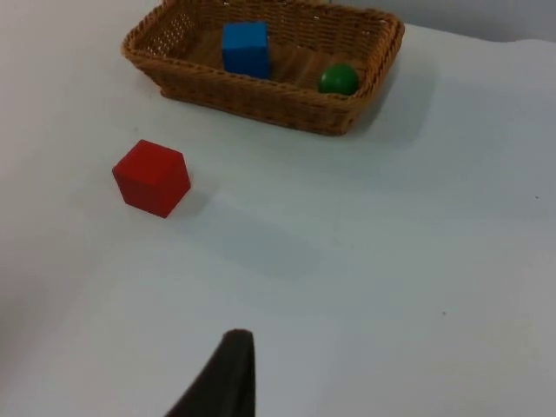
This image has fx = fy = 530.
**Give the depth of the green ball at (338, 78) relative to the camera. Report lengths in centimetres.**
Estimated at 57.0cm.

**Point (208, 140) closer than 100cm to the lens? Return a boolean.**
true

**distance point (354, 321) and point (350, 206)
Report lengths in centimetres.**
Around 12.8cm, point to point.

